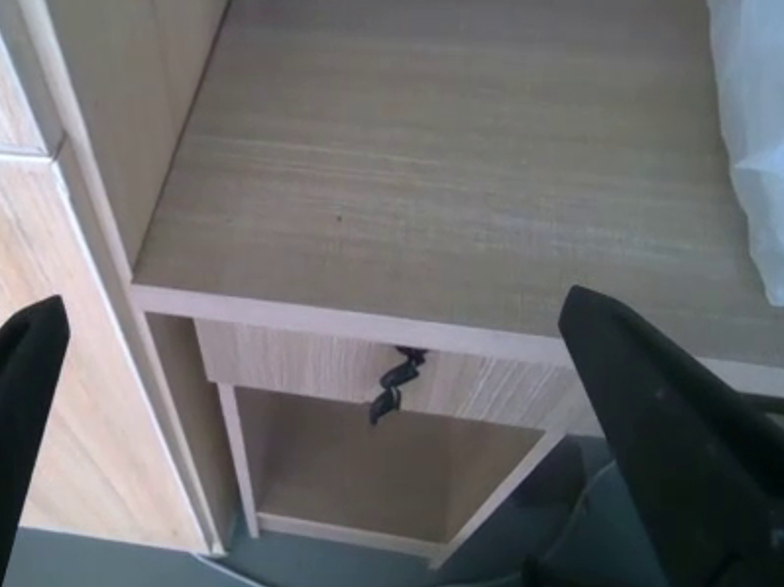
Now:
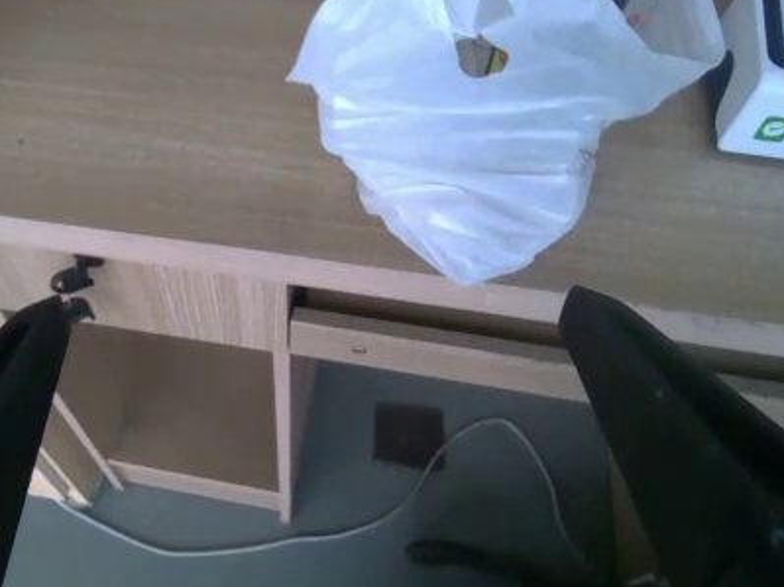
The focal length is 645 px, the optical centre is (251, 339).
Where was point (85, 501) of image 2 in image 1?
[222, 551]
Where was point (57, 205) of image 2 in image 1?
[409, 297]
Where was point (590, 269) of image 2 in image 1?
out of view
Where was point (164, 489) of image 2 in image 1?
[300, 536]
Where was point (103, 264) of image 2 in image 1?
[425, 354]
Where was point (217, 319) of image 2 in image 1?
[524, 405]
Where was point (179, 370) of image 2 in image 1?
[319, 412]
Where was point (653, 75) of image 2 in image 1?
out of view
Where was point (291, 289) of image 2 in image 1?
hidden
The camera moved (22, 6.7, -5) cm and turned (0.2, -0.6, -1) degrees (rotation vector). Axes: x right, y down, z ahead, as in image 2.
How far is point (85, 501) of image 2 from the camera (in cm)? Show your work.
Same point in image 1: (222, 551)
Lens distortion: small
With the camera's turn undone = (222, 551) rotated by (-0.2, 0.6, 1) degrees = (225, 553)
Disparity in x = 225 - 85 = 140 px
Pixels from centre = 225 - 251 = -26 px
Depth = (focal length * move right - pixels from centre * move ahead) / disparity = (645 * 22 - (-26) * (-5)) / 140 = (14190 - 130) / 140 = 14060 / 140 = 100.4 cm
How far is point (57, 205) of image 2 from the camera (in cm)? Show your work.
Same point in image 1: (409, 297)
Lens distortion: small
With the camera's turn undone = (409, 297) rotated by (-0.2, 0.6, 1) degrees = (417, 302)
Disparity in x = 417 - 57 = 360 px
Pixels from centre = 417 - 251 = 166 px
Depth = (focal length * move right - pixels from centre * move ahead) / disparity = (645 * 22 - 166 * (-5)) / 360 = (14190 - (-830)) / 360 = 15020 / 360 = 41.7 cm
